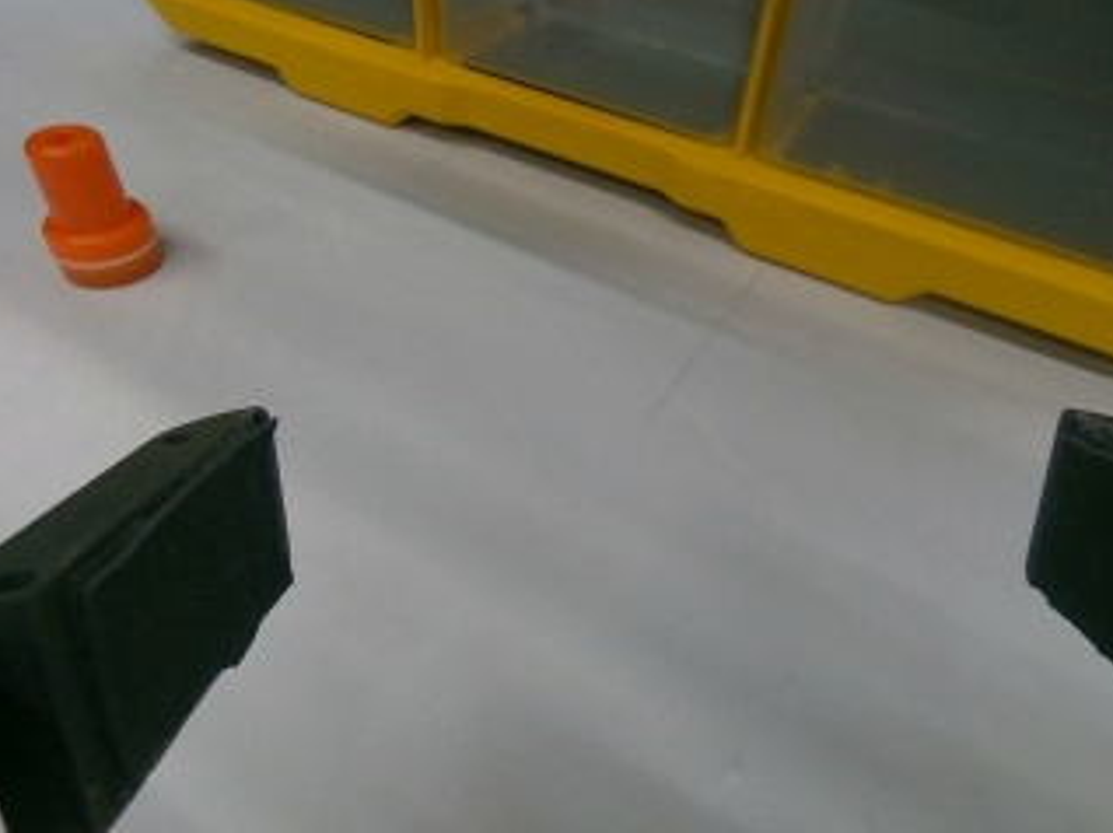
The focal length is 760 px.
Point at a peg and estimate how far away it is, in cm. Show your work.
Location: (89, 211)
Endpoints: (43, 227), (124, 186)
Apparent size = √((124 − 43)² + (227 − 186)²) = 91 px
Physical size ≈ 2.4 cm
Distance = focal length × physical size / apparent size = 760 × 2.4 / 91 = 20.0 cm
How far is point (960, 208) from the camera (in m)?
0.210
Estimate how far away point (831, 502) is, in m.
0.172
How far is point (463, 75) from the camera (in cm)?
26.0
